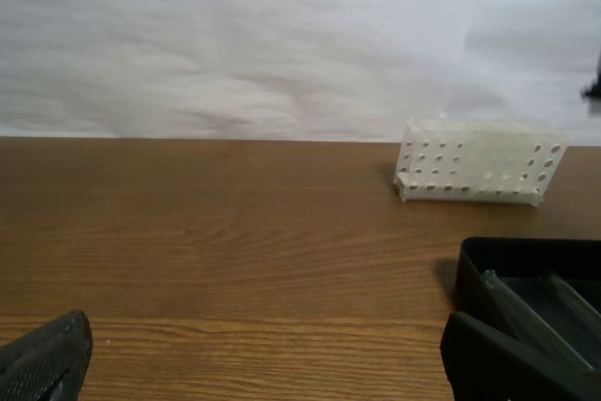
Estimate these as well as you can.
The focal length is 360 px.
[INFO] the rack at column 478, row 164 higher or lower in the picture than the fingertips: higher
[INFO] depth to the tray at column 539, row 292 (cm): 33
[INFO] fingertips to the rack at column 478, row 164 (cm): 45
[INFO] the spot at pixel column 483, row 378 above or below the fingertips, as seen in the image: below
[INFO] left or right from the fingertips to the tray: right
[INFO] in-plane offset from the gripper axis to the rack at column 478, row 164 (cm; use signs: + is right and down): 24, 8
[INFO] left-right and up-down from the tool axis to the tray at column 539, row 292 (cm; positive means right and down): 24, 15
